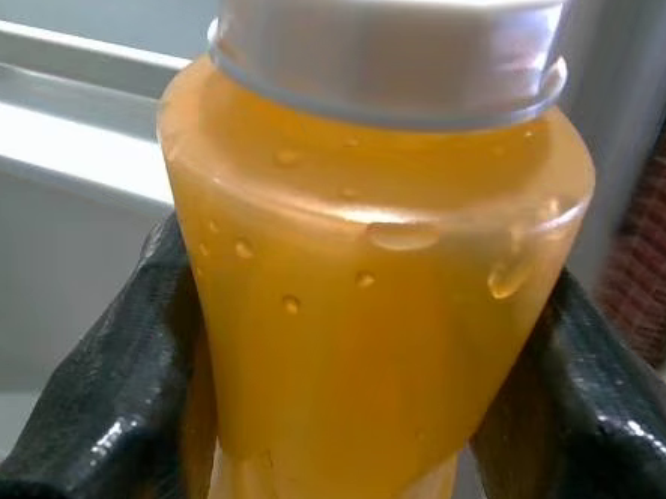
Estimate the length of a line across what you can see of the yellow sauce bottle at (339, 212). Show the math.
Real size: about 4.3 cm
Opposite edges: (183, 226), (591, 191)
Size in pixels = sqrt((591 - 183)^2 + (226 - 191)^2) = 409 px
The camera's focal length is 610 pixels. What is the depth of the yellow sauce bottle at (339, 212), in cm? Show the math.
Distance = focal length * real size / size in pixels = 610 * 4.3 / 409 = 6.4 cm
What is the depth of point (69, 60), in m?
0.244
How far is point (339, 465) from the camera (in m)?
0.070
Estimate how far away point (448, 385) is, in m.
0.063
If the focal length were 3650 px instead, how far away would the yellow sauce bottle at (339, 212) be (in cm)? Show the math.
Distance = focal length * real size / size in pixels = 3650 * 4.3 / 409 = 38.4 cm
